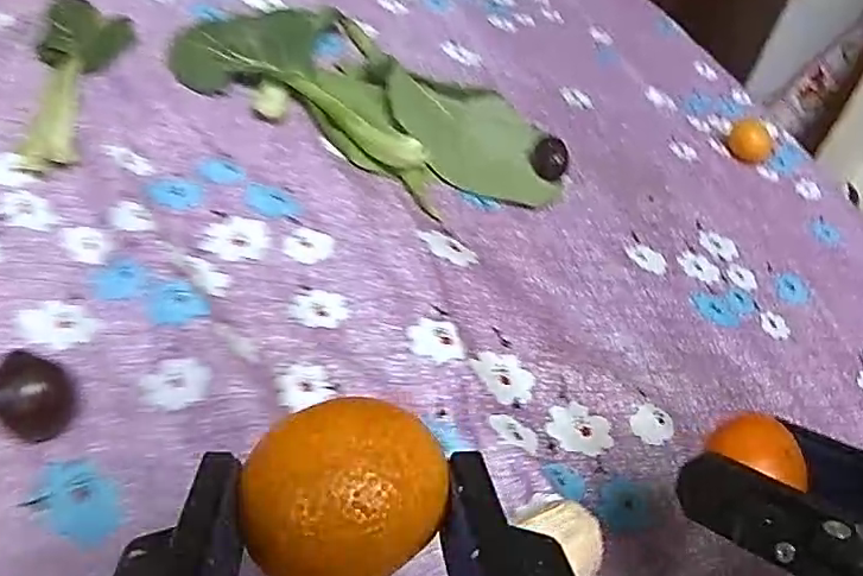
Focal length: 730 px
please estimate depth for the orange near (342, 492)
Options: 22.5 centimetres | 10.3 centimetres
10.3 centimetres
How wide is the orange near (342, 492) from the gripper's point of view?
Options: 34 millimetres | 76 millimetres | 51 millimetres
34 millimetres
